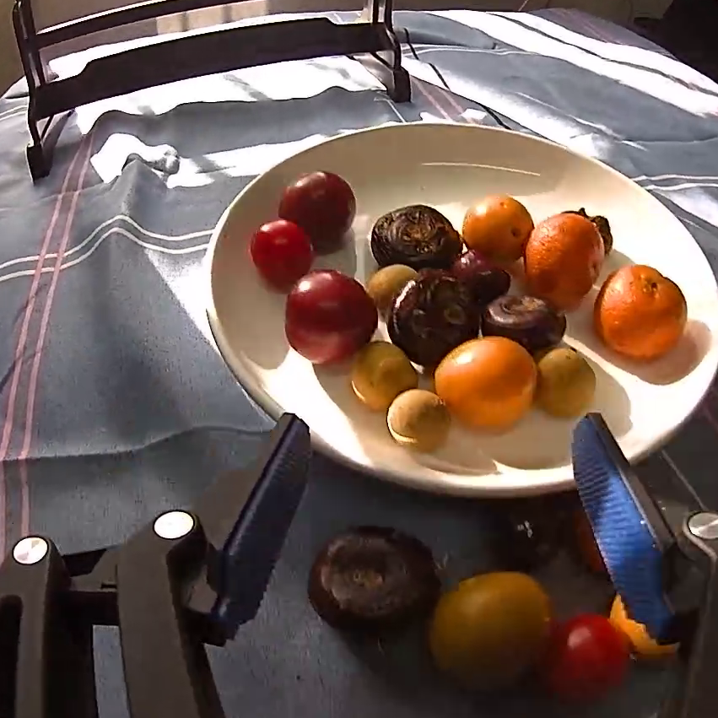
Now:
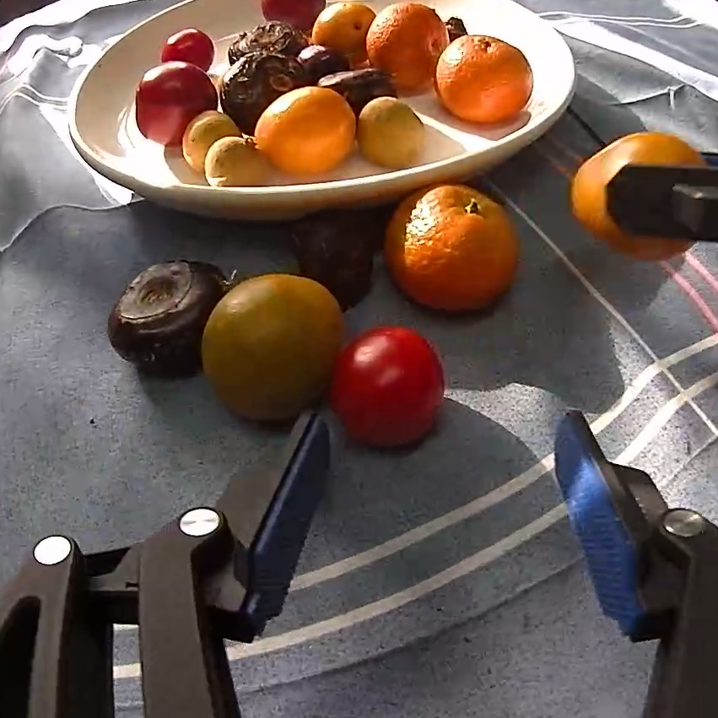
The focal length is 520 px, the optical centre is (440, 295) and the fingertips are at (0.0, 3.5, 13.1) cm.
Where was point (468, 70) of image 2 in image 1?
[637, 316]
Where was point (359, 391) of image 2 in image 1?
[567, 673]
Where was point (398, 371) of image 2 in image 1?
[601, 657]
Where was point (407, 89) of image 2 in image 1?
[562, 307]
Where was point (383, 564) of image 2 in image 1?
out of view
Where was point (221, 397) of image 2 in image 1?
[442, 674]
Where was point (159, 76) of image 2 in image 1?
[312, 289]
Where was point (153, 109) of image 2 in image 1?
[311, 334]
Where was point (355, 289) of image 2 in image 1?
[546, 558]
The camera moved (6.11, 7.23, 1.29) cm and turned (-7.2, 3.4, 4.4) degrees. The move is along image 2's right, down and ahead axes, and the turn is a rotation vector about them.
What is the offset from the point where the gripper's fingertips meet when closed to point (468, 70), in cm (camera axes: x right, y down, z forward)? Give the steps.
Same point in image 1: (637, 316)
Lens distortion: too large to triangulate
Depth by eye ~ 21.0 cm
Right of the camera ~ 1.2 cm
Down from the camera ~ -9.7 cm
From the fingertips = (right, down, depth) - fingertips = (1.2, -9.7, 21.0) - (0.0, 3.5, 13.1) = (1.2, -13.2, 7.9) cm
Would closing now pinch that exact spot? no
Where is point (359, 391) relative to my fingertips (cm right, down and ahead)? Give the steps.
Same point in image 1: (567, 673)
Lens distortion: too large to triangulate
Depth by eye ~ 12.4 cm
Right of the camera = (x - centre x) * depth / focal length = (359 - 440) * 12.4 / 520 = -1.9 cm
Down from the camera = (y - centre y) * depth / focal length = (391 - 295) * 12.4 / 520 = 2.3 cm
From the fingertips = (right, down, depth) - fingertips = (-1.9, 2.3, 12.4) - (0.0, 3.5, 13.1) = (-1.9, -1.2, -0.7) cm
Would closing now pinch that exact spot? maybe
